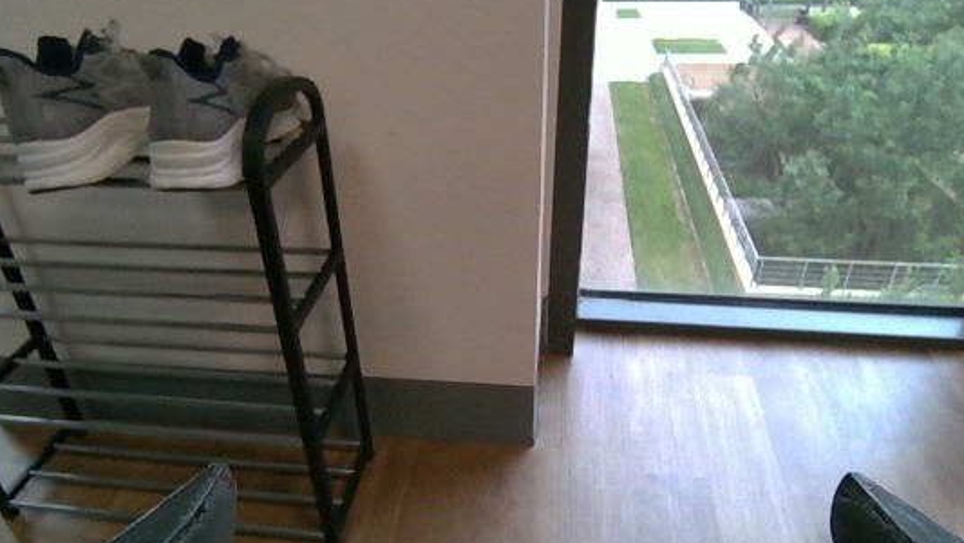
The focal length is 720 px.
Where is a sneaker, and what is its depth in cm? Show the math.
Location: (75, 104)
Edges: (47, 37), (106, 177)
Size in the image = √((106 − 47)² + (177 − 37)²) = 152 px
Actual size ≈ 14.1 cm
Distance = focal length × actual size / size in the image = 720 × 14.1 / 152 = 66.8 cm
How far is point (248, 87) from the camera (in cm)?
67.2
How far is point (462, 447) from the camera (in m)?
1.10
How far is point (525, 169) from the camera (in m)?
0.79
